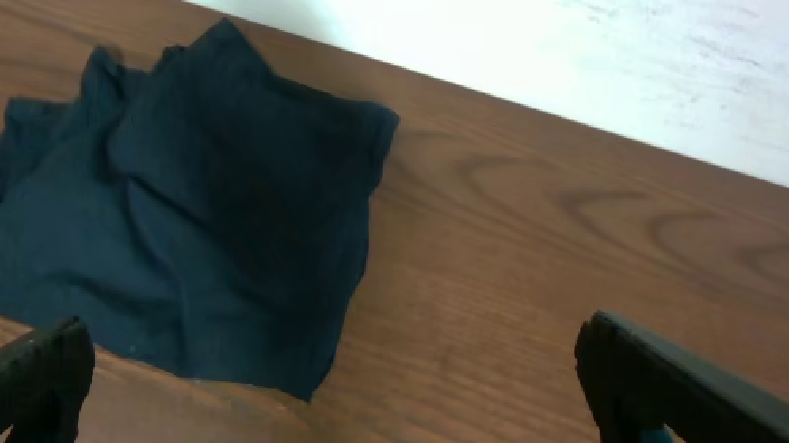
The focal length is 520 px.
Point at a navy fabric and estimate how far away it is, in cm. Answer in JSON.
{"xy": [168, 222], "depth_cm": 37.9}
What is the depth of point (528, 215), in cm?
49.3
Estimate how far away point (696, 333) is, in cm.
47.0
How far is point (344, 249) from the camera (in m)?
0.404
